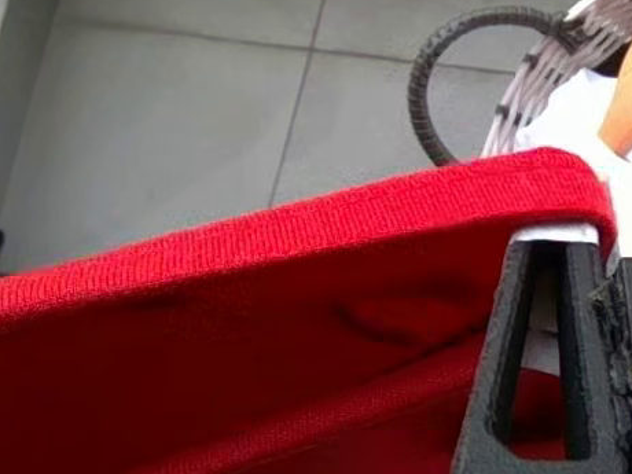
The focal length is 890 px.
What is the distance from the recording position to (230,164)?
1.246 metres

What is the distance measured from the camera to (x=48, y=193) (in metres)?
1.503

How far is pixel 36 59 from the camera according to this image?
1.558 meters

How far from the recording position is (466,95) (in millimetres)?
998

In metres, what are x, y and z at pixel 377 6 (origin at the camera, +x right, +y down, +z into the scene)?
(0.078, -0.285, 1.112)

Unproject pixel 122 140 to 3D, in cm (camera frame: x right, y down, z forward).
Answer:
(-27.1, -14.2, 140.4)

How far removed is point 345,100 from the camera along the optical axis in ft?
3.682

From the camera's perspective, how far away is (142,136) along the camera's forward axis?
4.517 feet

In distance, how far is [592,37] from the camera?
0.556 m

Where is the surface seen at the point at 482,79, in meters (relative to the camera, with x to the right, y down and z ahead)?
(0.187, -0.177, 0.985)

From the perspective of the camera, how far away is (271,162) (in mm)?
1194

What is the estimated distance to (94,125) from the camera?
145.4 centimetres
